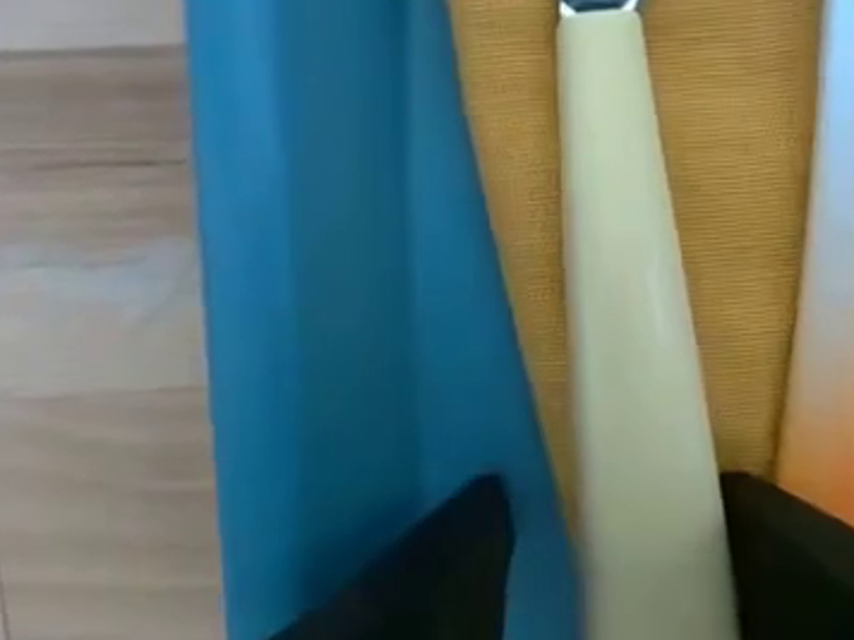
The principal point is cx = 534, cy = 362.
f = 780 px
Query: Hey, could you tell me where the cream handle sits relative to the gripper camera? Give me x, y, z in metres, with the axes defined as x right, y down, z forward.
Result: (0.014, 0.029, 0.089)
